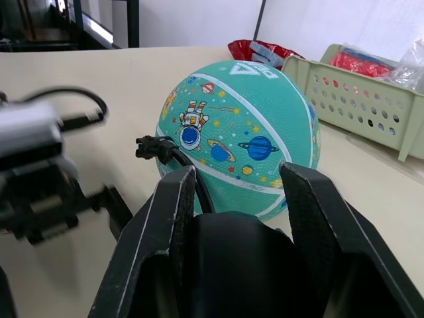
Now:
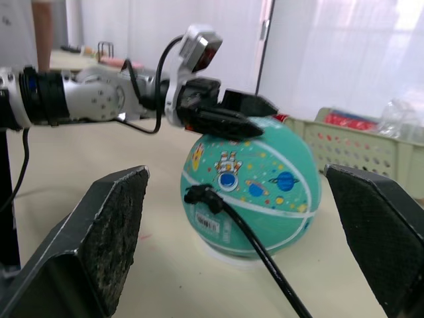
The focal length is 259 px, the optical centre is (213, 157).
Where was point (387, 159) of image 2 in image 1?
[397, 114]
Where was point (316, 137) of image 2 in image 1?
[321, 82]
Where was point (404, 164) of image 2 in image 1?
[415, 121]
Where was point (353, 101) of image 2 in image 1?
[369, 37]
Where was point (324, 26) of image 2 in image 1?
out of view
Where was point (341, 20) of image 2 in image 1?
out of view
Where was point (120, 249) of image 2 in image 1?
on the gripper
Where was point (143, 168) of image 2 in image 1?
on the gripper
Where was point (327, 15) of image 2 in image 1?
out of view
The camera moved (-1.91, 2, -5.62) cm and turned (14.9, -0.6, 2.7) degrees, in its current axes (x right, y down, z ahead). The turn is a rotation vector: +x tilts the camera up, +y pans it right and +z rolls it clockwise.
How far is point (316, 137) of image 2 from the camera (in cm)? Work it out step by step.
In image 1: (321, 82)
Lens distortion: small
Corrected for the turn = (321, 82) rotated by (-14.9, 0.6, -2.7) degrees = (318, 146)
Disparity in y = 146 - 137 = 9 px, too small to triangulate
Depth by eye ≈ 56.2 cm
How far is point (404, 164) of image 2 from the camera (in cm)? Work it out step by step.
In image 1: (415, 121)
Lens distortion: too large to triangulate
Depth by eye ≈ 47.2 cm
